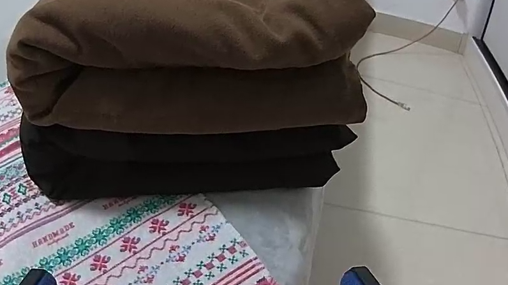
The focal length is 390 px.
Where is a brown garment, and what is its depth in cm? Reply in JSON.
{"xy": [179, 29], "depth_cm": 24.4}
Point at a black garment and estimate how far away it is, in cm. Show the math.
Position in the image: (65, 175)
Opposite edges: (23, 157), (296, 187)
Apparent size = √((296 − 23)² + (187 − 157)²) = 275 px
Real size ≈ 24.0 cm
Depth = focal length × real size / apparent size = 390 × 24.0 / 275 = 34.0 cm
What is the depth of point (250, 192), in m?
0.341
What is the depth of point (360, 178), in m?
0.860
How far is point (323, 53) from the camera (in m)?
0.249
